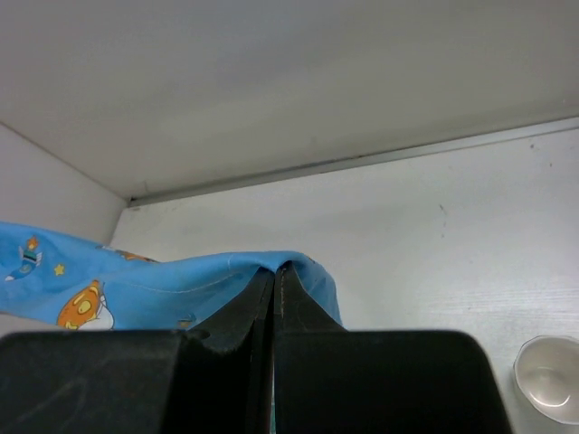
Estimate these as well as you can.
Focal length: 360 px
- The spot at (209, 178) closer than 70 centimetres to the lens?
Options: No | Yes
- No
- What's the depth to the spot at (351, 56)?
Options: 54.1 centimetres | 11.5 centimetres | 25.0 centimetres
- 54.1 centimetres
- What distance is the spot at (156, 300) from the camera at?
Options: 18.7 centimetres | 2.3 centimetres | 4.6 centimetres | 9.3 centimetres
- 18.7 centimetres
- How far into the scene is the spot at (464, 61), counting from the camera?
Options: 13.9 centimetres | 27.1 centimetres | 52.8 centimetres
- 52.8 centimetres
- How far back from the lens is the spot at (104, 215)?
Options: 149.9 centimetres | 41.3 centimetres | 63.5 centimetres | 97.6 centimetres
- 97.6 centimetres
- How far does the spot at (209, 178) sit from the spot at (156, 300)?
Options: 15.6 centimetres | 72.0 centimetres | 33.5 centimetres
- 72.0 centimetres
